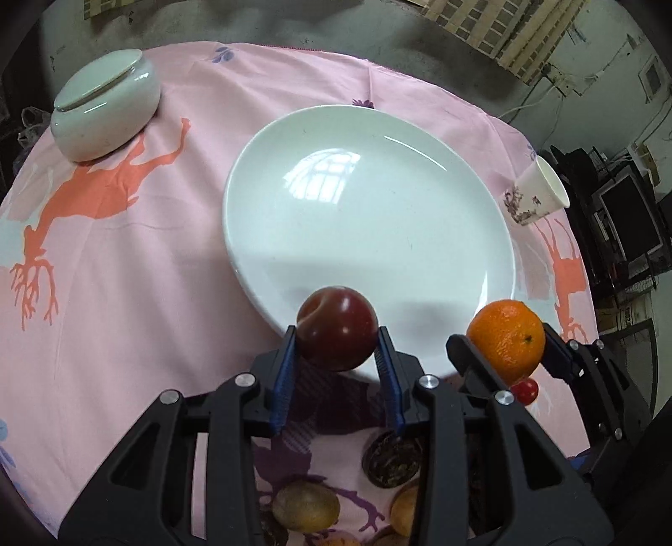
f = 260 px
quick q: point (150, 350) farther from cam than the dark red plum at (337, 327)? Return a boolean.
True
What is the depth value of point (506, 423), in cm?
Somewhere near 5.0 centimetres.
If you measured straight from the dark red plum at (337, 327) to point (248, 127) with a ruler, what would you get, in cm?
Somewhere around 21.3 centimetres.
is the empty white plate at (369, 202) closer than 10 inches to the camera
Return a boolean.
True
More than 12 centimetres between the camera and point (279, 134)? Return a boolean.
True
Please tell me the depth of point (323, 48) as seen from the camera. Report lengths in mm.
Its depth is about 617 millimetres.
